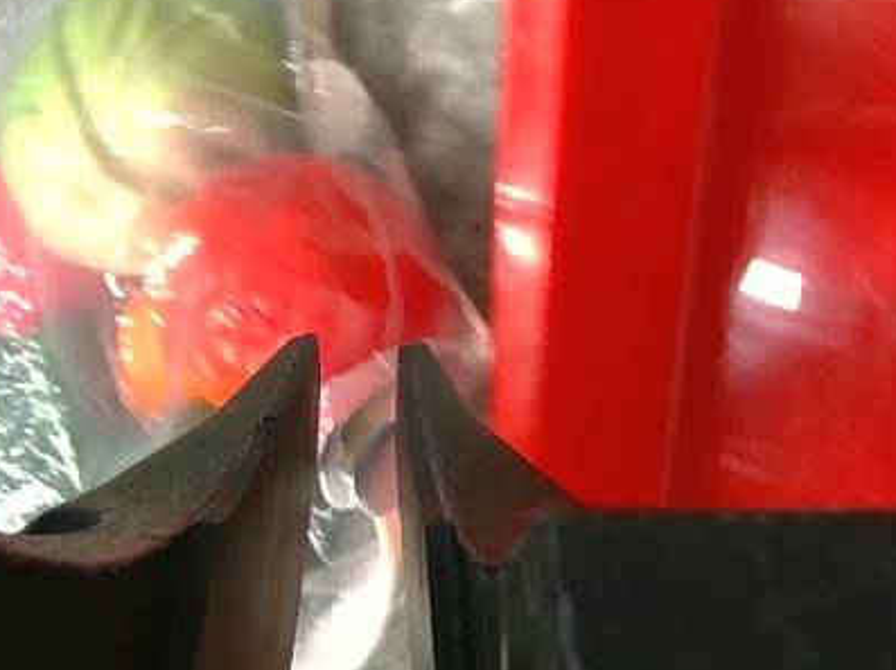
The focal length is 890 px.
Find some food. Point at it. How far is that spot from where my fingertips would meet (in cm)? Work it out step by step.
Where the fingertips would meet: at (354, 361), depth ≈ 14.9 cm
Food: at (154, 84), depth ≈ 24.3 cm
Forward = object depth - fingertip depth = 24.3 - 14.9 = 9.4 cm
Right of the fingertips ≈ -5.8 cm
Down from the fingertips ≈ -6.4 cm
Straight-line distance = √(forward² + right² + down²) = √(9.4² + (-5.8)² + (-6.4)²) = 12.8 cm
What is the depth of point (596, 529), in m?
0.036
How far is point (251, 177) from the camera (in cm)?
22.0
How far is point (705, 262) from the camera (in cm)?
23.3
